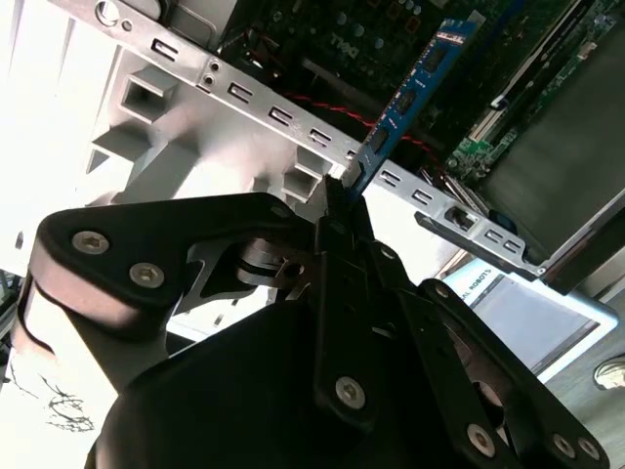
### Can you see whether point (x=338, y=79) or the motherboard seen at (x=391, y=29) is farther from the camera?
the motherboard seen at (x=391, y=29)

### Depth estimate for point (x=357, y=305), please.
8.9 centimetres

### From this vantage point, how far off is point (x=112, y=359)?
7.0 centimetres

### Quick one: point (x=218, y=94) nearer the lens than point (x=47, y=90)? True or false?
true

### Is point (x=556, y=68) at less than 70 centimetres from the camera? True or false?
true

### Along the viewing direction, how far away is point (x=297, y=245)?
11.8 centimetres

